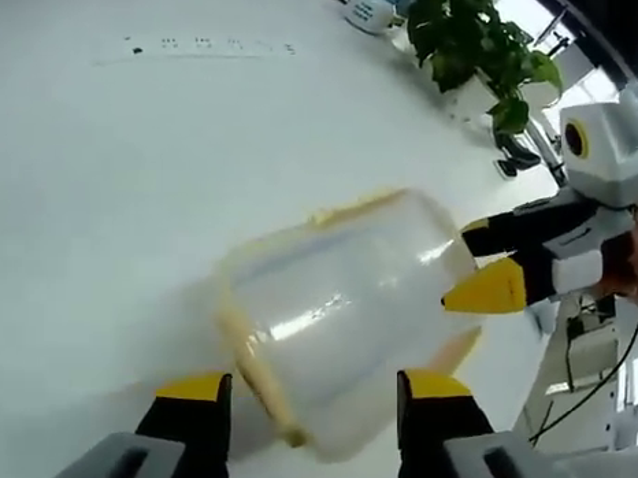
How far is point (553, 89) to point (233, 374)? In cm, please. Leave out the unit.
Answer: 77.0
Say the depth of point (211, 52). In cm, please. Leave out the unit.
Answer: 26.6
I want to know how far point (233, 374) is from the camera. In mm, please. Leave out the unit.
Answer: 157
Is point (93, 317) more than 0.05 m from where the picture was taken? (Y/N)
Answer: Y.
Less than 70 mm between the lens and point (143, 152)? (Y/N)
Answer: N.
